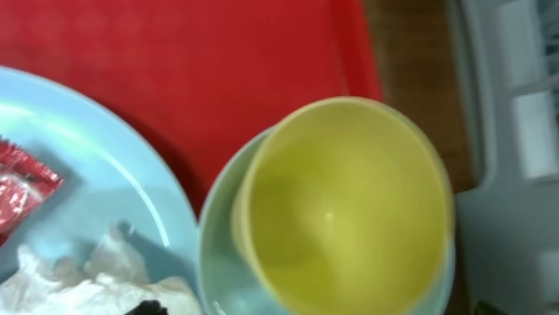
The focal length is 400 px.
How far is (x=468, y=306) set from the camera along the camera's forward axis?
0.784ft

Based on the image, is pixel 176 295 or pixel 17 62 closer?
pixel 176 295

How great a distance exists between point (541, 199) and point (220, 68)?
7.13 inches

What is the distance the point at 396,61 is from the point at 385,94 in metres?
0.03

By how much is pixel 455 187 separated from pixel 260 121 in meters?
0.13

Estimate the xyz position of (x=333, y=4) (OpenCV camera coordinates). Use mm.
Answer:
(32, -91, 241)

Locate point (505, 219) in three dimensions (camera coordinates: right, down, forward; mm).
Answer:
(129, 35, 216)

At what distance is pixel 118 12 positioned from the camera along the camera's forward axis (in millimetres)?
209

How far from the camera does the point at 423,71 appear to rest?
0.26 meters

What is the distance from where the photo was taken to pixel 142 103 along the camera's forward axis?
0.20 m

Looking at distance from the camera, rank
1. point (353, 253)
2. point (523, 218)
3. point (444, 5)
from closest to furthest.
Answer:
point (353, 253) < point (523, 218) < point (444, 5)

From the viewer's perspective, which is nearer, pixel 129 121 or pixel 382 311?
pixel 382 311

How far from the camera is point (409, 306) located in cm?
12.7

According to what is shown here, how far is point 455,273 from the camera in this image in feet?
0.79

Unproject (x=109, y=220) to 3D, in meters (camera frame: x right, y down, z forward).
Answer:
(-0.076, 0.029, 0.187)

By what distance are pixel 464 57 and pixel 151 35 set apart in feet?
0.63

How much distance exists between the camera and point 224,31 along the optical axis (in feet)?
0.73

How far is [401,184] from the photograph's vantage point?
15.4 cm

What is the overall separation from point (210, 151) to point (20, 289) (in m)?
0.10

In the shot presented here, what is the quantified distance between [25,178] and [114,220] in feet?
0.12

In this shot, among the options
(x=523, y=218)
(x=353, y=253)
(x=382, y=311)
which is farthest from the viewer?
(x=523, y=218)

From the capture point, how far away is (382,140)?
5.92 inches

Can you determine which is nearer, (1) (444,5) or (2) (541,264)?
(2) (541,264)
